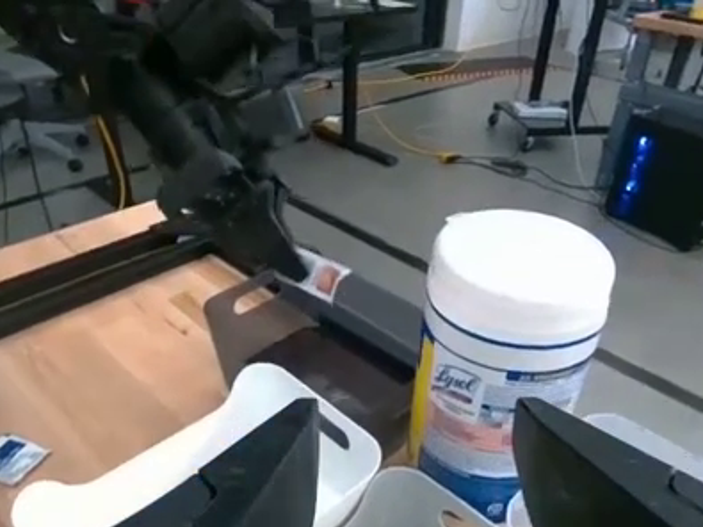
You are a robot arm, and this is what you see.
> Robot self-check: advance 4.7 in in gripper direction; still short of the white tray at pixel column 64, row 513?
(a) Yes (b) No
a
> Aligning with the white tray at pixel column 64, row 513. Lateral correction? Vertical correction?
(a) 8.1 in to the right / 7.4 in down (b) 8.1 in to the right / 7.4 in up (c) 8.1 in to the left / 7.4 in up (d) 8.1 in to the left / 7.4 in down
d
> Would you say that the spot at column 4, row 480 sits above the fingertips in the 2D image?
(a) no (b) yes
a
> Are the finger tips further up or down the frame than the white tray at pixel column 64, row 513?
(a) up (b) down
a
